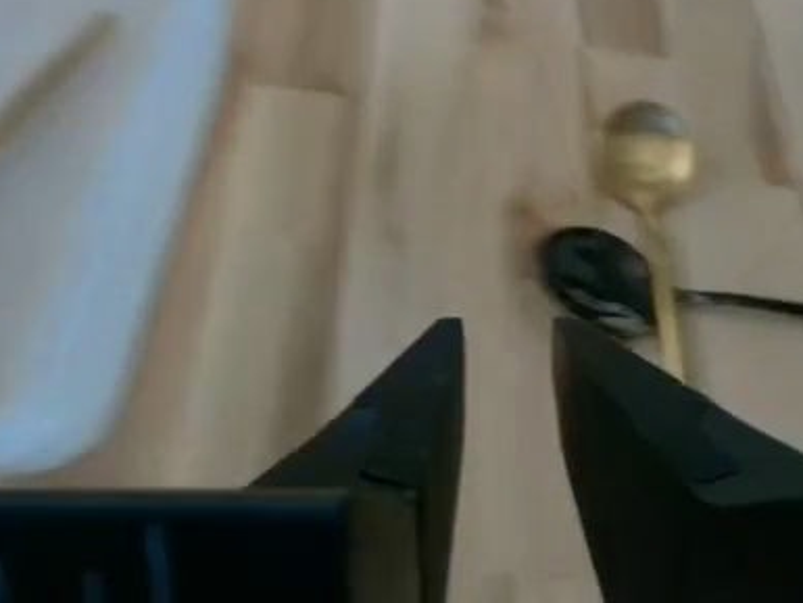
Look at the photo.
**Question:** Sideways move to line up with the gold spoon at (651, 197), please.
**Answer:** 6.6 centimetres to the right

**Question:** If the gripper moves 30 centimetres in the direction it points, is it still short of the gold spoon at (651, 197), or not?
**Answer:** No

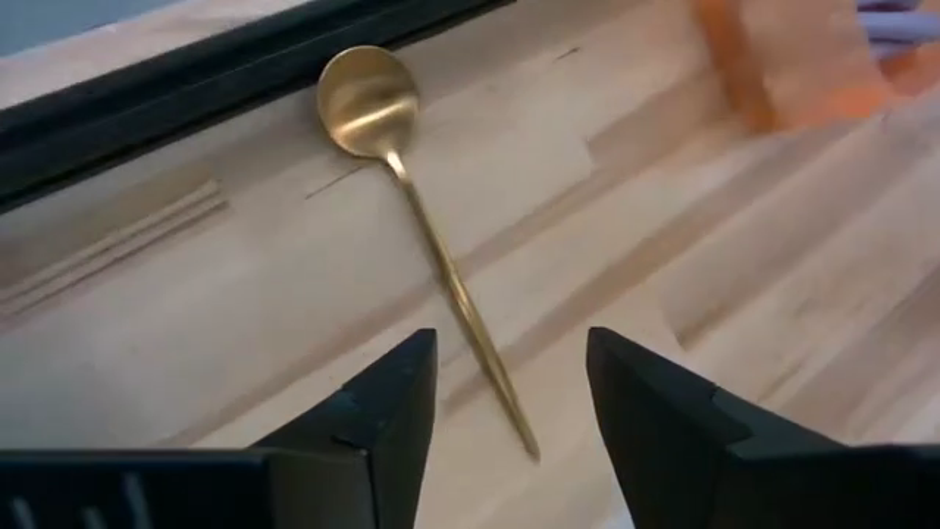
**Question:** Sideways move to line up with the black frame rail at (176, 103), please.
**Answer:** 10.7 centimetres to the left

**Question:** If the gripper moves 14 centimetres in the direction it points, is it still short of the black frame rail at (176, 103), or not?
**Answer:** No

